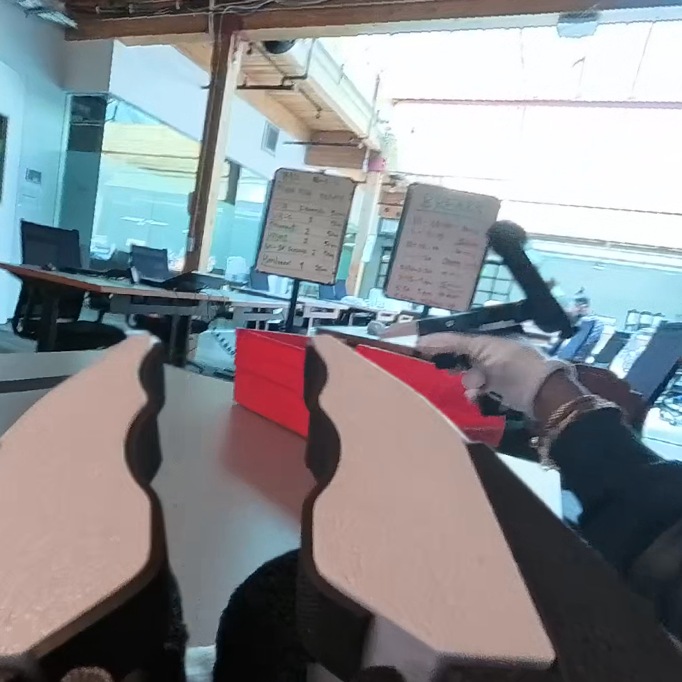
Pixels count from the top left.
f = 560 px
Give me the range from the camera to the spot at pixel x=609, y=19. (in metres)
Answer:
about 4.13 metres
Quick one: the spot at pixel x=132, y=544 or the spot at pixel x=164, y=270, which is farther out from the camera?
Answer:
the spot at pixel x=164, y=270
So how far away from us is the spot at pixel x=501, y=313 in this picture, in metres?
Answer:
about 0.59 metres
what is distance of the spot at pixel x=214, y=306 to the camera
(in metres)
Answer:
about 3.42 metres
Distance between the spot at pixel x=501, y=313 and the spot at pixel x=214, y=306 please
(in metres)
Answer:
about 2.99 metres
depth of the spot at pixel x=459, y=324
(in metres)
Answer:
about 0.60 metres
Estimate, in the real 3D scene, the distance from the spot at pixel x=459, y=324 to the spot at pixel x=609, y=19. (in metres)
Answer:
about 4.32 metres
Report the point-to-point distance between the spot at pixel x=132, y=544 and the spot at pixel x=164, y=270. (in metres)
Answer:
about 4.68 metres
